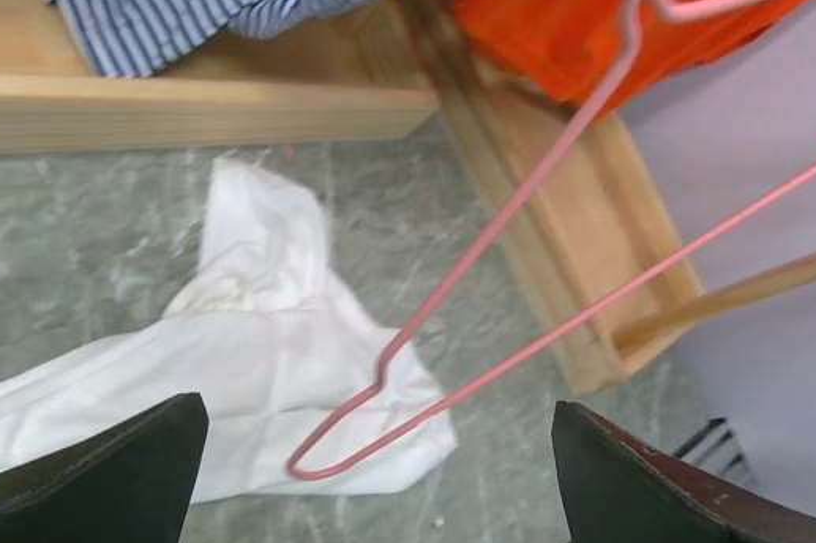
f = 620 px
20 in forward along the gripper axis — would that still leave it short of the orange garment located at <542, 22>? No.
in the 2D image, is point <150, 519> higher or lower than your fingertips Lower.
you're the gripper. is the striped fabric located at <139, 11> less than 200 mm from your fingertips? No.
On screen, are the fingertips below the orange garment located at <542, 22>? Yes.
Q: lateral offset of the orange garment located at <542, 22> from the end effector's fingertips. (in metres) Right by 0.095 m.
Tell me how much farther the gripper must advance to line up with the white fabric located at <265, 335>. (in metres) 0.155 m.
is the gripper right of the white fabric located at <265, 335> Yes.
